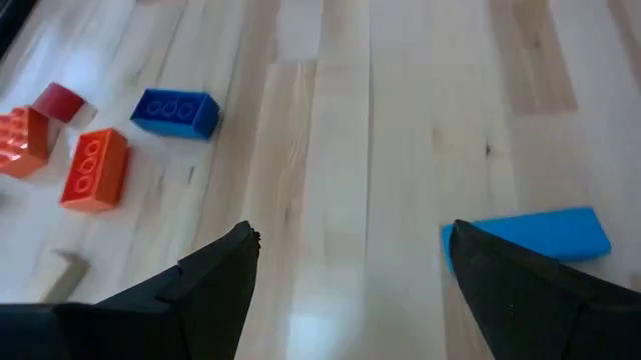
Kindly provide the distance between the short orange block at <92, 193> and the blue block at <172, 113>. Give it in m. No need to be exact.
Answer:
0.09
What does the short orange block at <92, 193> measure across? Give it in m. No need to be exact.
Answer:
0.04
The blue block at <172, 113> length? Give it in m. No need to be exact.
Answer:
0.07
